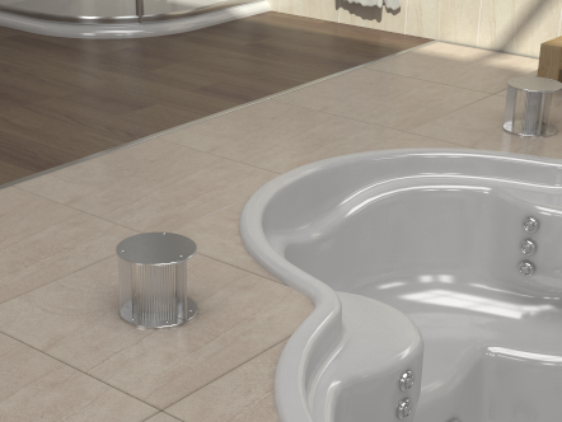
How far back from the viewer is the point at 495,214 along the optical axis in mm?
2933

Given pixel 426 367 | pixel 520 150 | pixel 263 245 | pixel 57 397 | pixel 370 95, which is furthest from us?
pixel 370 95

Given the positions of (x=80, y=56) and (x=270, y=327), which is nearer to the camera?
(x=270, y=327)

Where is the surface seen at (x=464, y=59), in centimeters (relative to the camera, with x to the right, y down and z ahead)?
(63, -52, 396)

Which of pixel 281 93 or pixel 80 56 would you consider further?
pixel 80 56

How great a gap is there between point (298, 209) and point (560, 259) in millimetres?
657

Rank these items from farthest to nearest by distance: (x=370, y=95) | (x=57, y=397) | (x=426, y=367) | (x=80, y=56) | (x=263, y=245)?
(x=80, y=56) → (x=370, y=95) → (x=426, y=367) → (x=263, y=245) → (x=57, y=397)

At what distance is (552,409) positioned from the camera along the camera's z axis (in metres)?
2.86

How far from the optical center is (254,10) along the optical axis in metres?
4.59

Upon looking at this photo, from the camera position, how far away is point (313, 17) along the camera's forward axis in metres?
4.54

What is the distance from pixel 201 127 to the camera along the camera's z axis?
10.5ft

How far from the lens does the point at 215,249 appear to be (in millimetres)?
2400

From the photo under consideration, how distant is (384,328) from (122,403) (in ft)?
1.96

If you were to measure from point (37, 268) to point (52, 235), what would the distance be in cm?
17

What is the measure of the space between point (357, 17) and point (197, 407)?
283 centimetres

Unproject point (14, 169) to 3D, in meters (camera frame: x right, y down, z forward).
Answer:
(-0.68, -0.11, 2.84)

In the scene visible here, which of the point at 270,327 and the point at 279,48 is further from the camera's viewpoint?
the point at 279,48

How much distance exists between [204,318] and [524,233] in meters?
1.07

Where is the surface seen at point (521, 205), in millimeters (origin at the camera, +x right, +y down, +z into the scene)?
(595, -13, 2842)

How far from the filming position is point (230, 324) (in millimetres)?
2083

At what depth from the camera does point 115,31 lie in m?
4.18

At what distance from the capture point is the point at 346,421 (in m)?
2.04

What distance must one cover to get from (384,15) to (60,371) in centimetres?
274
